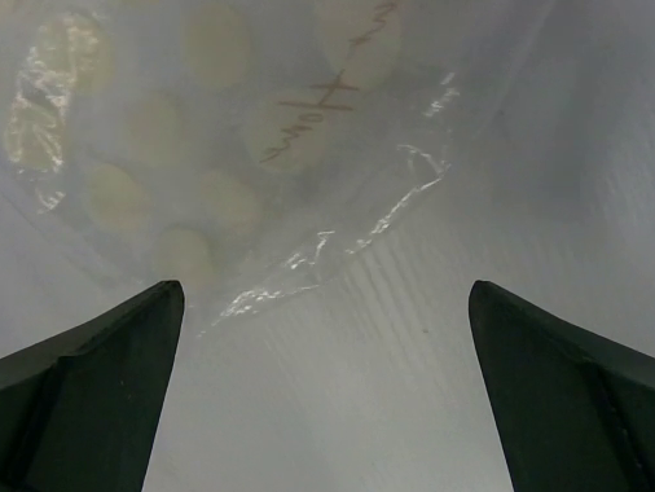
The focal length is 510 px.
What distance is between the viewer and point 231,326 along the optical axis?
22.2 cm

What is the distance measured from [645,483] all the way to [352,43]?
0.461 ft

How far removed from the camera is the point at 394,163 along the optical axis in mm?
174

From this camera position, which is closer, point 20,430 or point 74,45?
point 20,430

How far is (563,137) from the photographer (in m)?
0.155

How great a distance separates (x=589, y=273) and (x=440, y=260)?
49 millimetres

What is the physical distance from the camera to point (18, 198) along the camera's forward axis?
231 millimetres

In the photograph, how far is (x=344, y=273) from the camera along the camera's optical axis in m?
0.196

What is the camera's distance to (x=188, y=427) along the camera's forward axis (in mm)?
255

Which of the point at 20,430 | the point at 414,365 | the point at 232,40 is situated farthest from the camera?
the point at 414,365

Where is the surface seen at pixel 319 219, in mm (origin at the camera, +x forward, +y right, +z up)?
(191, -3, 10)

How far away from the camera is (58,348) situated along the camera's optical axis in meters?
0.094

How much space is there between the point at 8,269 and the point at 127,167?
0.098 meters

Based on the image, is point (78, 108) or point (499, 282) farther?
point (78, 108)

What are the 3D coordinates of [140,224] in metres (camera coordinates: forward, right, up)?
(0.216, -0.080, 0.009)

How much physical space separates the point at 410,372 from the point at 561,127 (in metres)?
0.108

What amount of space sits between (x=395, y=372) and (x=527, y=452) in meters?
0.098

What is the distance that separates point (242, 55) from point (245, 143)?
0.102ft

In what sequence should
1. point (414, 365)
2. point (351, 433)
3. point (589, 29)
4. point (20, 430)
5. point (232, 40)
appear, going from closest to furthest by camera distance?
point (20, 430)
point (589, 29)
point (232, 40)
point (414, 365)
point (351, 433)

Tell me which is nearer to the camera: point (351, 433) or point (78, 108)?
point (78, 108)

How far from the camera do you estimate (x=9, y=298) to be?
25.7 cm

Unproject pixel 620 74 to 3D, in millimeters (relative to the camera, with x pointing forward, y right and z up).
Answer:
(145, 86, 50)

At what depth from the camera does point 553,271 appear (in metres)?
0.172
